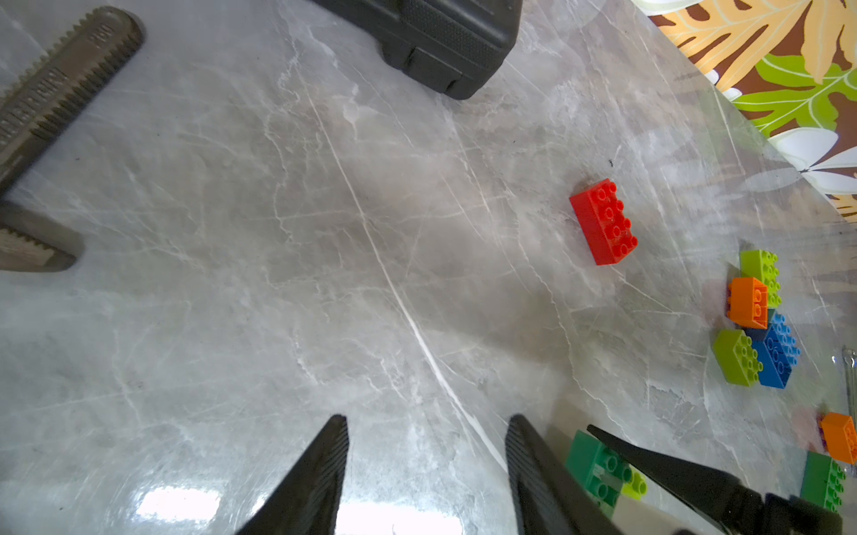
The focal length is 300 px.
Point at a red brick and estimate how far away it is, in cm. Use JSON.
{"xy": [603, 222], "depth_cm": 25.6}
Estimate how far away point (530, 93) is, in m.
0.262
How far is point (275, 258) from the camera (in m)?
0.170
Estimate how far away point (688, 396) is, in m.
0.307
